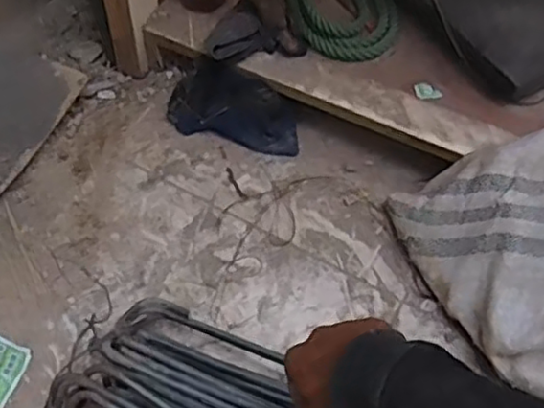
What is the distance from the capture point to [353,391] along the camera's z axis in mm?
413

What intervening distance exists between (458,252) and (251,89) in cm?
30.9

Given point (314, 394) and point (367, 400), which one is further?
point (314, 394)

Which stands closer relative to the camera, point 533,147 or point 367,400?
point 367,400

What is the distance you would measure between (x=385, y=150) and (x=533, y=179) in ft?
0.615

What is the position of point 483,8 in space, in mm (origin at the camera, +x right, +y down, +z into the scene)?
(249, -232, 826)

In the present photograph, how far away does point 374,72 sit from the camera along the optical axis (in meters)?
0.826

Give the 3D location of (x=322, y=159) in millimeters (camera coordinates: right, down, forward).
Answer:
(62, -55, 840)

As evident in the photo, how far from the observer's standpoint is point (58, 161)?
822mm

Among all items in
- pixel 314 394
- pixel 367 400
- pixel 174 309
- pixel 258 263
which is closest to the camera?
pixel 367 400

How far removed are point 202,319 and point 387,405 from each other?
0.351 meters

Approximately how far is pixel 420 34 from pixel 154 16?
0.332m

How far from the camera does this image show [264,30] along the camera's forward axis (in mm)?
821

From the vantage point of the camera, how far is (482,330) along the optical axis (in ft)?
2.297

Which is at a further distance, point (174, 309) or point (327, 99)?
point (327, 99)

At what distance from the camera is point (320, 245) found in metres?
0.783

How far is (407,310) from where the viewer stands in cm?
74.8

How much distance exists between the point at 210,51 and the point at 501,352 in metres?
0.453

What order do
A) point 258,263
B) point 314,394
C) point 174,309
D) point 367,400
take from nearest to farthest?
point 367,400 → point 314,394 → point 174,309 → point 258,263

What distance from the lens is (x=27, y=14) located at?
36.32 inches

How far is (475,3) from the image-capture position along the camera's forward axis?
0.827 meters

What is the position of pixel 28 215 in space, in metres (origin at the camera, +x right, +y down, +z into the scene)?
(-0.287, 0.014, 0.769)

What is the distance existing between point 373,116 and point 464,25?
15.2 centimetres
